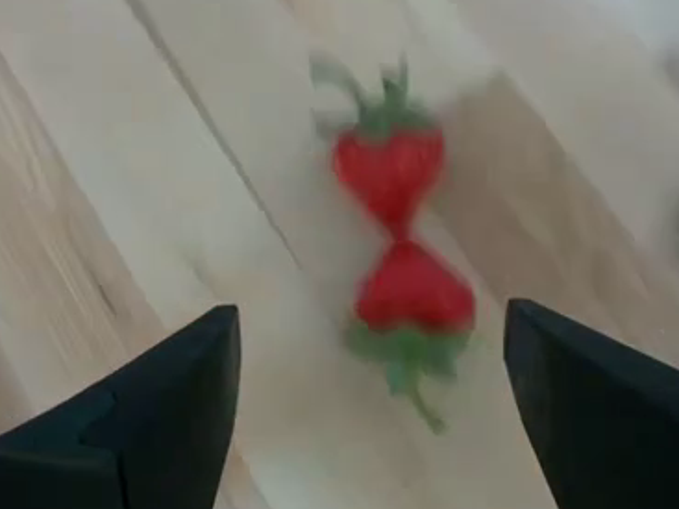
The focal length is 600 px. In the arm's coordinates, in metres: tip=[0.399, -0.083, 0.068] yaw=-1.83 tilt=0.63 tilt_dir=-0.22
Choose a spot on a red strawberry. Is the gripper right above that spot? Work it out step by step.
Red strawberry: pixel (413, 293)
Where the gripper would land: (360, 349)
Offset right in the picture ~ 0.013 m
Offset up in the picture ~ 0.013 m
Picture right, in the arm's axes = (cos(yaw), sin(yaw)) = (cos(-1.83), sin(-1.83)) = (-0.256, -0.967)
Picture up, in the arm's axes = (-sin(yaw), cos(yaw)) = (0.967, -0.256)
Move = offset right * picture right + offset up * picture up = 0.013 * (-0.256, -0.967) + 0.013 * (0.967, -0.256) = (0.009, -0.016) m
Target = tip + move = (0.399, -0.083) + (0.009, -0.016) = (0.408, -0.099) m
Distance to move = sqrt(0.009**2 + (-0.016)**2) = 0.018 m
Lined up (within 0.02 m)? 0.018 < 0.02, so yes
